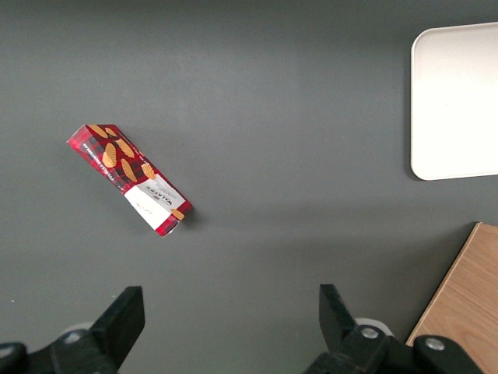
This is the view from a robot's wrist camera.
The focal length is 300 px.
> Say whether the red cookie box at (129,178) is less than 20 cm from the pincer tips.
A: Yes
B: No
B
